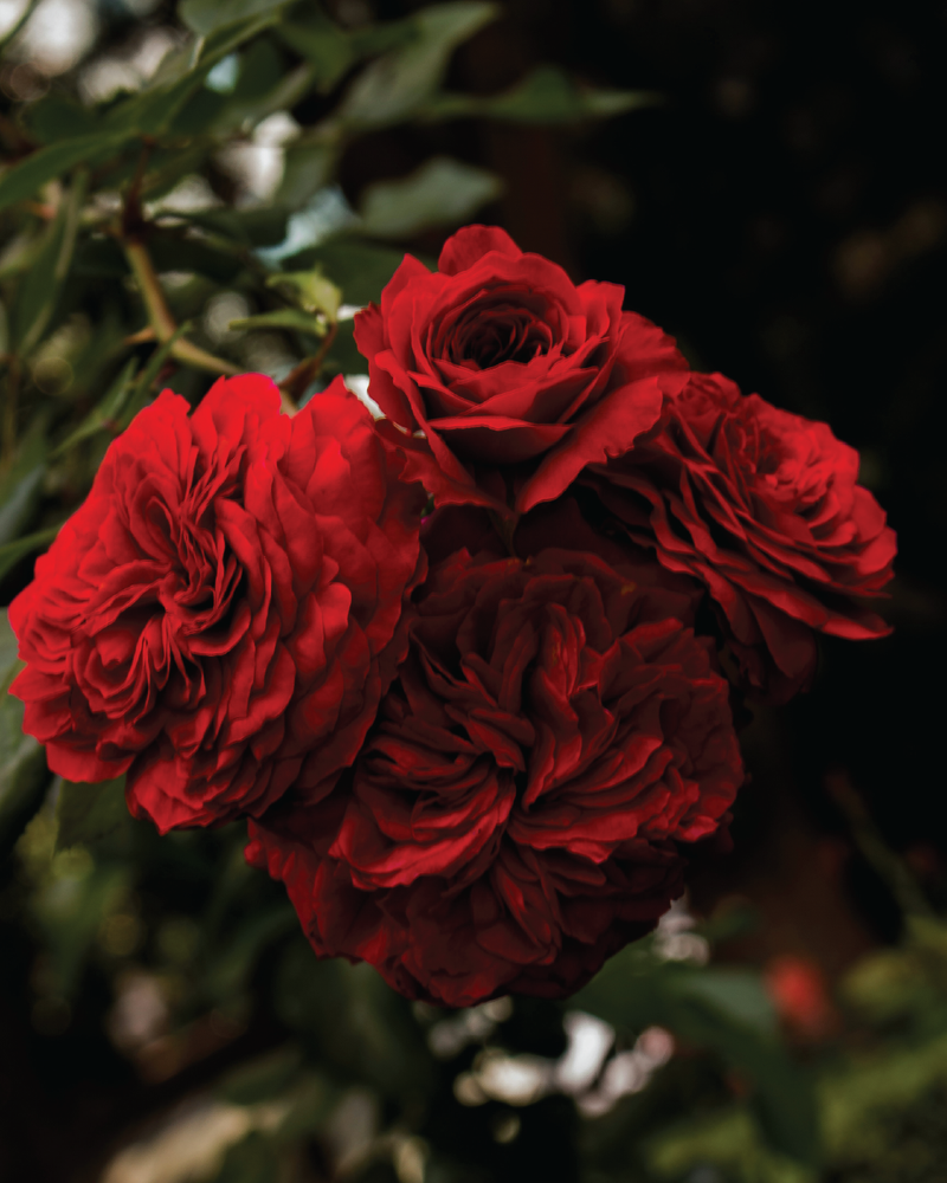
Q1. Give your best guess for how wide the dark crimson rose at pixel (x=517, y=784) is.
A1. 8.2 cm

Q2. Give your best guess for how wide the bouquet of red flowers at pixel (x=453, y=622) is.
A2. 14.9 cm

Q3. What is the distance between the camera and the dark crimson rose at pixel (x=517, y=784)?
A3. 21.4 cm

